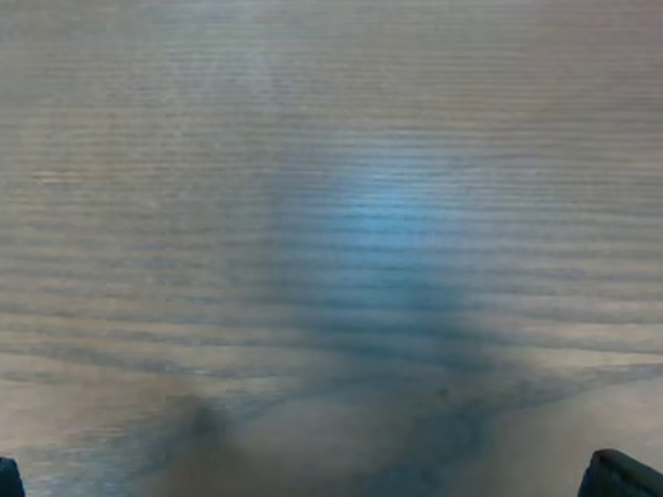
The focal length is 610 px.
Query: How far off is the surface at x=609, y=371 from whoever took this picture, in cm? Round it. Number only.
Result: 19
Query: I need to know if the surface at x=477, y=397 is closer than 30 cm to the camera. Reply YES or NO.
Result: YES
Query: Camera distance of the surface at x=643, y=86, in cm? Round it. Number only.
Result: 26
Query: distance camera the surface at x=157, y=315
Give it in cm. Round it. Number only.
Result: 19
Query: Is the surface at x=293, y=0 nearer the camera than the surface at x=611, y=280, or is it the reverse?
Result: surface at x=611, y=280
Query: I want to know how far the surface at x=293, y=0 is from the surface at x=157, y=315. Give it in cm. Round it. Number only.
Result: 16
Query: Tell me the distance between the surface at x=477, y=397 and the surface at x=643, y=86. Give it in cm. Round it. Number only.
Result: 16
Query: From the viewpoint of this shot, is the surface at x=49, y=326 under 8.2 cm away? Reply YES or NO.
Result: NO
